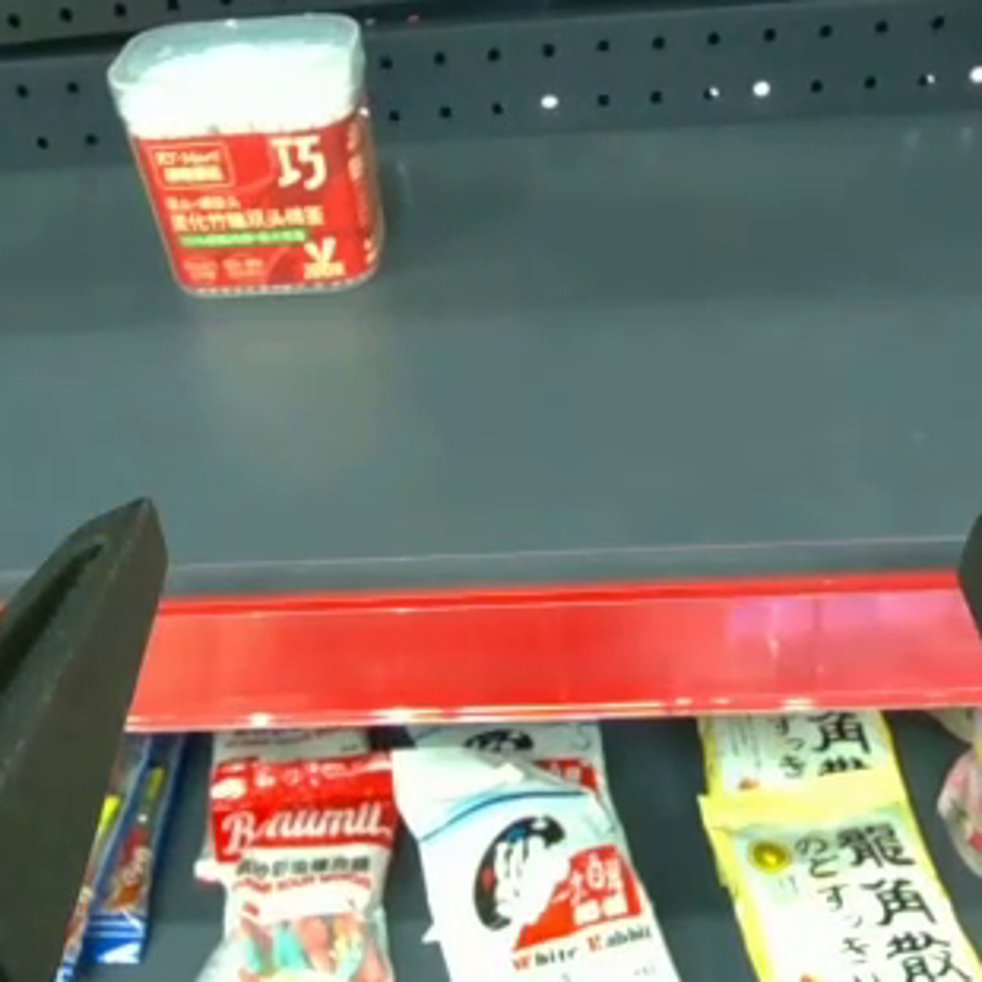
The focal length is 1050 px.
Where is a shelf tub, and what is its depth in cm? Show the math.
Pixel: (242, 156)
Edge pixels: (137, 169), (373, 143)
Span in the image = √((373 - 137)² + (169 - 143)²) = 237 px
True span ≈ 8.6 cm
Depth = focal length × true span / span in the image = 1050 × 8.6 / 237 = 38.1 cm
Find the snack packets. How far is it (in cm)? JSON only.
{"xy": [543, 920], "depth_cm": 60.0}
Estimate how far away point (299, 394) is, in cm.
36.1
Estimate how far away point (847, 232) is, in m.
0.420
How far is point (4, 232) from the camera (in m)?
0.469
